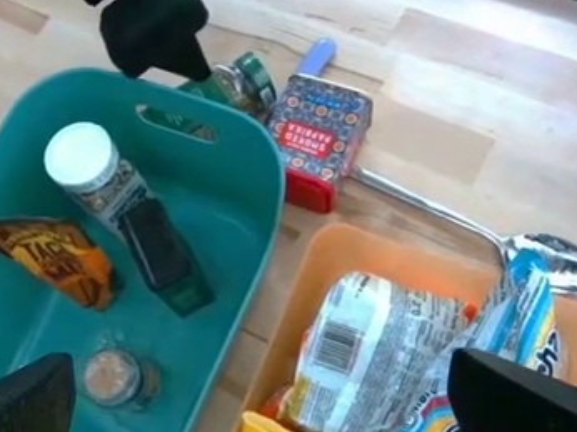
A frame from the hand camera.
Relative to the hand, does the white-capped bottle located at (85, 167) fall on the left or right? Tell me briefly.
Going by the photo, left.
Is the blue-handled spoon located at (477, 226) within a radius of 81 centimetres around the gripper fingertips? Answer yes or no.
Yes
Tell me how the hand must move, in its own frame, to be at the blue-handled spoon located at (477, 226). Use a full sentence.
Move 17.1 centimetres to the right, 3.9 centimetres down and 28.5 centimetres forward.
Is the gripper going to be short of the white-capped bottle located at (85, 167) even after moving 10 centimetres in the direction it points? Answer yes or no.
Yes
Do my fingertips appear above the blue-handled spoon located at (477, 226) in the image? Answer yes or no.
No.
